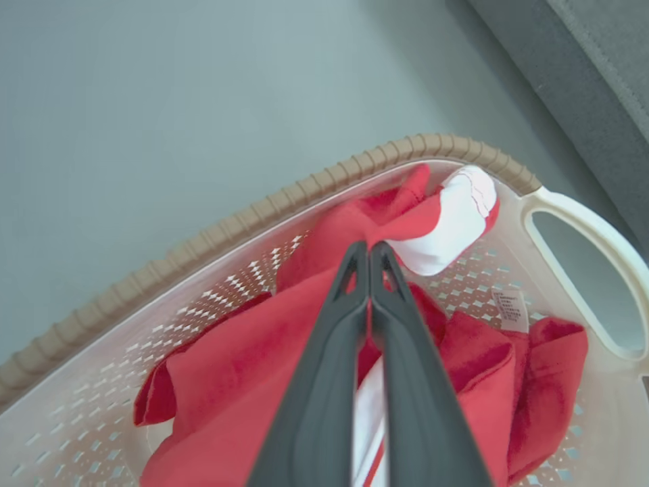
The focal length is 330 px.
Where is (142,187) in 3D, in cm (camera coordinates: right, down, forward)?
(-10.3, -3.2, 19.9)

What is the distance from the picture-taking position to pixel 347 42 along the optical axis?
0.851 feet

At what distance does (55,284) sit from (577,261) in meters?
0.388

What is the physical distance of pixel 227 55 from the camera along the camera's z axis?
0.750 ft

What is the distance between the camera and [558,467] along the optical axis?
0.508ft

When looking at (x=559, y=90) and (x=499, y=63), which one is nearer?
(x=559, y=90)

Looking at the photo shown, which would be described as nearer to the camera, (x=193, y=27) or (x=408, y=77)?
(x=193, y=27)

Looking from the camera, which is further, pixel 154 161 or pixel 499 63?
pixel 499 63

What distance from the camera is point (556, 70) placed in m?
0.220

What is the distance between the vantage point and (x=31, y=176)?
0.184m

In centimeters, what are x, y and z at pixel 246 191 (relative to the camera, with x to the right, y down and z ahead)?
(-4.8, -3.3, 21.5)

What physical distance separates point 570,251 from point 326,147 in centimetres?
24.6

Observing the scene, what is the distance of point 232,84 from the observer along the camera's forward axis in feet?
0.741

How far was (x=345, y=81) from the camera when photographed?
0.829 feet

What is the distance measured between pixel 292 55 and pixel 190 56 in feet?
0.225

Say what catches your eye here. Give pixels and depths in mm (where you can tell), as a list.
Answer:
- basket [331, 182]
- small label sticker [510, 307]: 162 mm
- clothing [230, 366]
- white loop handle [602, 244]
- broad white panel [460, 216]: 118 mm

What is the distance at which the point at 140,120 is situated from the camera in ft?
0.674

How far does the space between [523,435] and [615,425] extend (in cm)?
4.3
